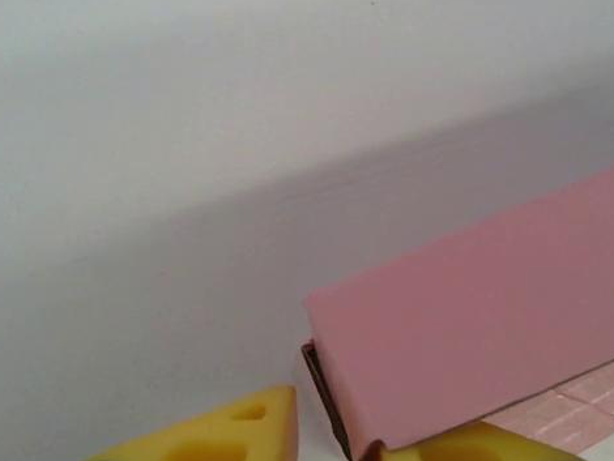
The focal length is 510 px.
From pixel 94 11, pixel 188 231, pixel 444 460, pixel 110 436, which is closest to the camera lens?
pixel 444 460

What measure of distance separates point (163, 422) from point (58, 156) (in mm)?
109

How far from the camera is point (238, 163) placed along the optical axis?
0.206 meters

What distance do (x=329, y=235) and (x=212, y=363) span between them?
0.064 m

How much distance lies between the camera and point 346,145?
0.210m

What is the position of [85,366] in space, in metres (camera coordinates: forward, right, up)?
(0.183, -0.077, -0.047)

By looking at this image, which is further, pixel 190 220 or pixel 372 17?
pixel 372 17

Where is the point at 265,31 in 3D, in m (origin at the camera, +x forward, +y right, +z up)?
(0.223, -0.018, 0.086)

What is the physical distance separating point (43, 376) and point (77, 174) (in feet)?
0.246

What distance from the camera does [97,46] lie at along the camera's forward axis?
21.7cm

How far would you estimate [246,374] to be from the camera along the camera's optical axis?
0.602ft

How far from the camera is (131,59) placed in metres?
0.216

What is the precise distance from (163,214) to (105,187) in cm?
2.5

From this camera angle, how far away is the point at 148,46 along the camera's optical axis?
0.716 feet

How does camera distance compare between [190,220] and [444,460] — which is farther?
[190,220]

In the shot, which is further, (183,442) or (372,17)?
(372,17)

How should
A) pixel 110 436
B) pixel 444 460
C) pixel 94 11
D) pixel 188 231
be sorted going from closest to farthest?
pixel 444 460, pixel 110 436, pixel 188 231, pixel 94 11

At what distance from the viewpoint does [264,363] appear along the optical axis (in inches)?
7.28

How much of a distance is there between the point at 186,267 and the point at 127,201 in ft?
0.114

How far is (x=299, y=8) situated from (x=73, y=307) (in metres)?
0.155

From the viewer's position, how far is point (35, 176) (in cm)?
20.1

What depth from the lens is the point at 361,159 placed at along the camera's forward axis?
0.684 feet

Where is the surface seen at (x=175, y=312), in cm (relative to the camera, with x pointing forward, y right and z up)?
(18.9, -4.7, -3.0)
